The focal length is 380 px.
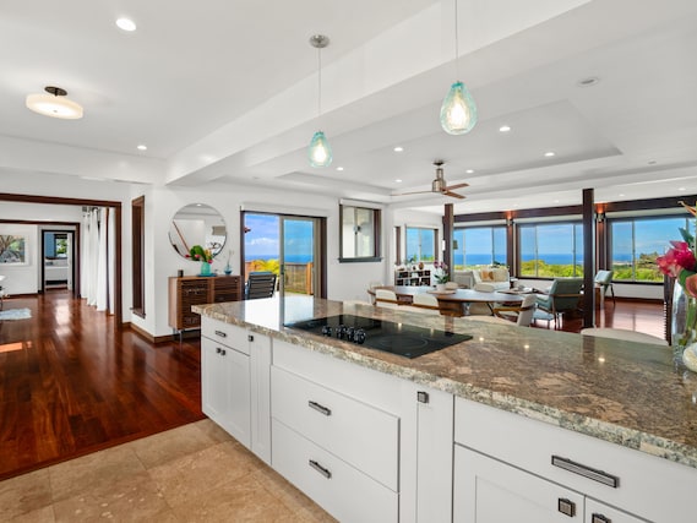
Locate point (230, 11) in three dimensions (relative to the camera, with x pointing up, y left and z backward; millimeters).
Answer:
(1366, 642, -2094)

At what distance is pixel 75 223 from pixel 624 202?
45.7 feet

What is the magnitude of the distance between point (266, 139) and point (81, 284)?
9.73 meters

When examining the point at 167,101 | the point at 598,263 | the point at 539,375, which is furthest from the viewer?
the point at 598,263

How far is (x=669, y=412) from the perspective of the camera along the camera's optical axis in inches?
37.9

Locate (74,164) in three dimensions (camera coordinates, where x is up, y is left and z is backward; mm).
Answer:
(1156, 3277, -4598)

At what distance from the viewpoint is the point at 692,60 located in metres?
2.25

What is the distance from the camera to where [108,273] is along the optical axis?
309 inches

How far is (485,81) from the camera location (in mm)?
2153

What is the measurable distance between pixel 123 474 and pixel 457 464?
2015mm

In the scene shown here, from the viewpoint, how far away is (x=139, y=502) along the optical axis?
198 centimetres

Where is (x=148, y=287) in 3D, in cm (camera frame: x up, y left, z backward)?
(-38, 293, -564)

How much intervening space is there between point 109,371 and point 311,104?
352 centimetres

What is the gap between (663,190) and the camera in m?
7.85

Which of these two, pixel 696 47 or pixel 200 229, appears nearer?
pixel 696 47

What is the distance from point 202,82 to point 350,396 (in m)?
2.62

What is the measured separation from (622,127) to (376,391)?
3.44m

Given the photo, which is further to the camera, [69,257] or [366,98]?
[69,257]

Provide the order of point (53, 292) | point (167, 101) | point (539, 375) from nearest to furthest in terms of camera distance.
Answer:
point (539, 375) < point (167, 101) < point (53, 292)

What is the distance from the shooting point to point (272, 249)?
731 centimetres

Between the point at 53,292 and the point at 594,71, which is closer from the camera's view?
the point at 594,71

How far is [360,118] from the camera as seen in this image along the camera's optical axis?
2.74 m

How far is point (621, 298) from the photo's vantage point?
10001mm
